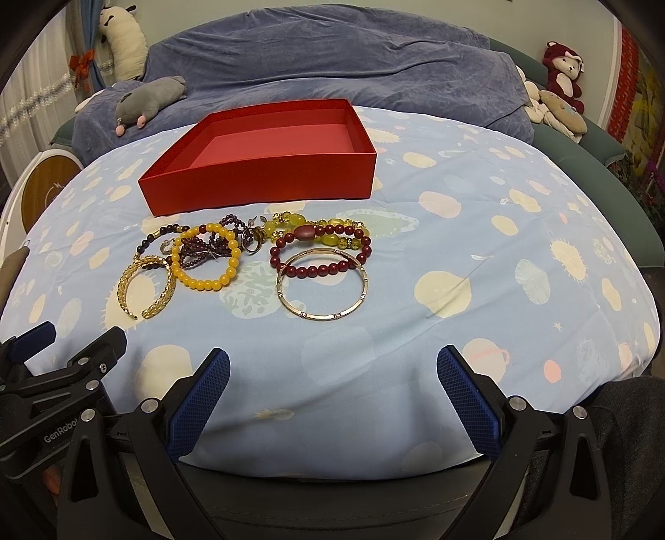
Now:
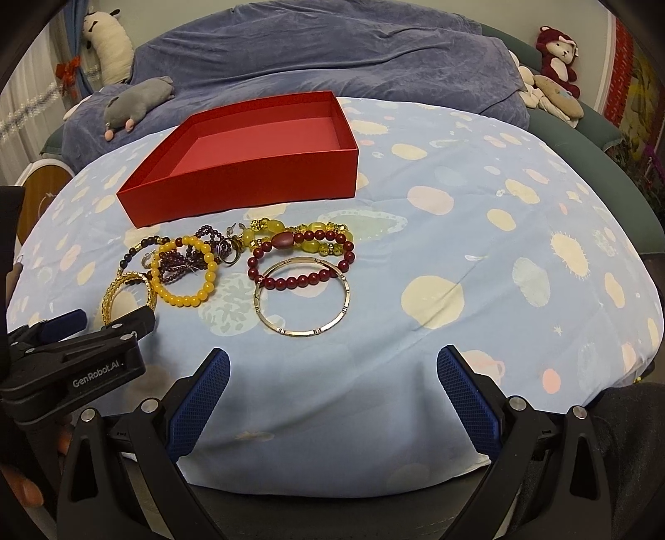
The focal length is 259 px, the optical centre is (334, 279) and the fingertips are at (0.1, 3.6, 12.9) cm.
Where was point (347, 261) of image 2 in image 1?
[364, 254]
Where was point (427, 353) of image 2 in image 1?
[439, 339]
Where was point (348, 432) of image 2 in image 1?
[366, 410]
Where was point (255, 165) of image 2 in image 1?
[275, 163]
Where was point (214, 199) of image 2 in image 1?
[235, 193]
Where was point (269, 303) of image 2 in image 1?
[290, 290]
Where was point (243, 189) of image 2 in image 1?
[264, 185]
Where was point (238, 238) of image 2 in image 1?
[260, 228]
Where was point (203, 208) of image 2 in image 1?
[223, 201]
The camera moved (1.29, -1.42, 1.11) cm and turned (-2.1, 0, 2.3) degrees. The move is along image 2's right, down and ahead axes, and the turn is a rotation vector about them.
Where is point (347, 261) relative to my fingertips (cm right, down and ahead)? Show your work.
Same point in image 1: (364, 254)
Lens distortion: small
Corrected for the turn = (364, 254) rotated by (2.1, 0, -2.3) degrees = (363, 243)
Parallax in y = 243 - 261 = -18 px
Pixels from centre = 243 - 279 = -36 px
Depth = (focal length × move down - pixels from centre × move ahead) / parallax = (259 × (-1.42) - (-36) × 1.11) / (-18) = (-367.78 - (-39.96)) / (-18) = -327.82 / (-18) = 18.2 cm
Right of the camera = (x - centre x) × depth / focal length = (347 - 334) × 18.2 / 259 = 0.9 cm
Down from the camera = (y - centre y) × depth / focal length = (261 - 279) × 18.2 / 259 = -1.3 cm
From the fingertips = (right, down, depth) - fingertips = (0.9, -1.3, 18.2) - (0.1, 3.6, 12.9) = (0.8, -4.9, 5.3) cm
Between the fingers? no
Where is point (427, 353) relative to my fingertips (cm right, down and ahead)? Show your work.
Same point in image 1: (439, 339)
Lens distortion: small
Corrected for the turn = (439, 339) rotated by (2.1, 0, -2.3) degrees = (440, 325)
Parallax in y = 325 - 353 = -28 px
Pixels from centre = 325 - 279 = 46 px
Depth = (focal length × move down - pixels from centre × move ahead) / parallax = (259 × (-1.42) - 46 × 1.11) / (-28) = (-367.78 - 51.06) / (-28) = -418.84 / (-28) = 15.0 cm
Right of the camera ≈ 5.9 cm
Down from the camera ≈ 4.7 cm
From the fingertips = (right, down, depth) - fingertips = (5.9, 4.7, 15.0) - (0.1, 3.6, 12.9) = (5.8, 1.1, 2.1) cm
Between the fingers? no
